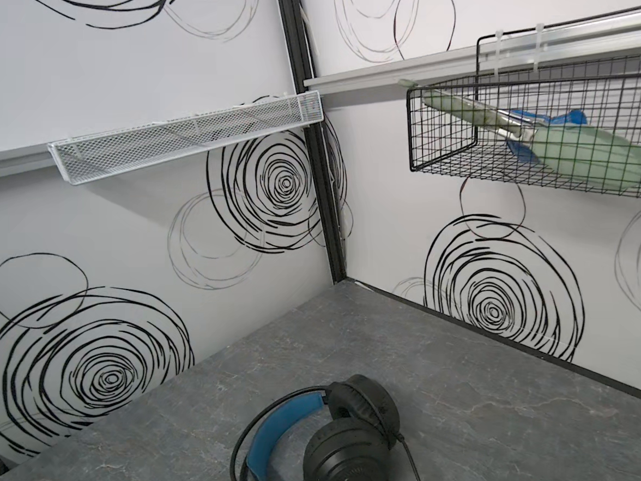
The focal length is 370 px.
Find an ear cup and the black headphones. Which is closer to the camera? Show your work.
Ear cup: at (357, 396), depth ≈ 44.8 cm
Black headphones: at (346, 451), depth ≈ 38.4 cm
Compare the depths: 38.4 < 44.8
Answer: black headphones
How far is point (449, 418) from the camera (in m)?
0.521
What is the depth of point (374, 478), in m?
0.396
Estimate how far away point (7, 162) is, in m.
0.511
